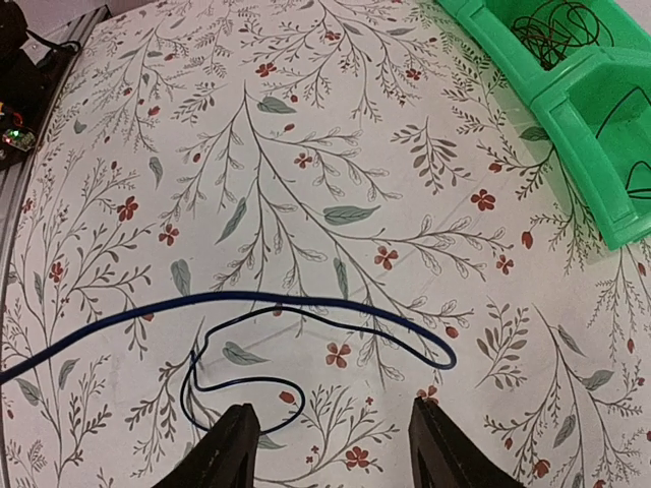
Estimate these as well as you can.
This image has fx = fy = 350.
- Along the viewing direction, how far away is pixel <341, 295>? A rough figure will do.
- About 19 centimetres
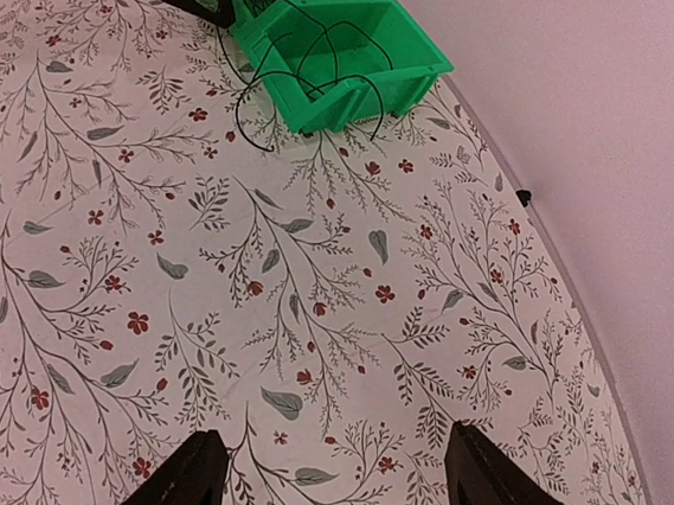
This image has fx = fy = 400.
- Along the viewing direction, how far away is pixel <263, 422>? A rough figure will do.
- About 27 centimetres
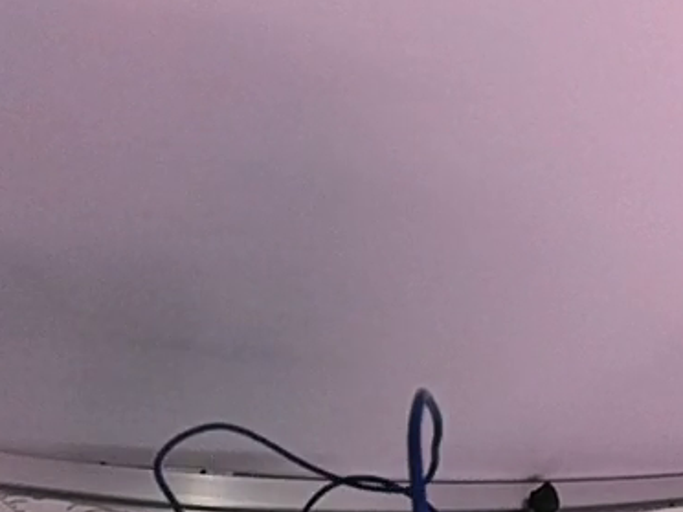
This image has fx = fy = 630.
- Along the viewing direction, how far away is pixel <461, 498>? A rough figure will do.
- About 39 centimetres
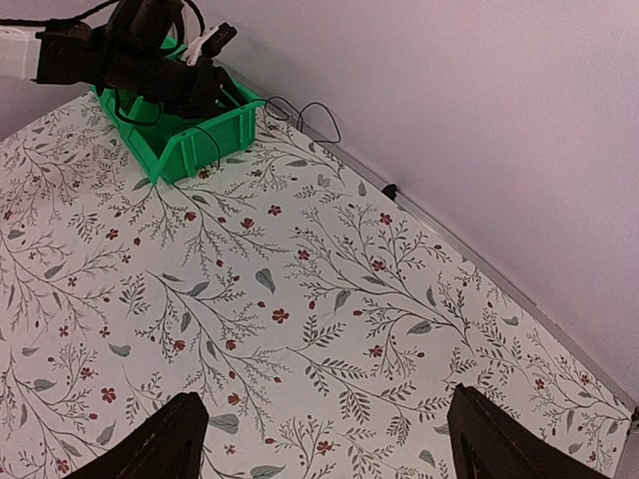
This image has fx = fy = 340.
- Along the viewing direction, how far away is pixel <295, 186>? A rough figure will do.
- About 46 centimetres
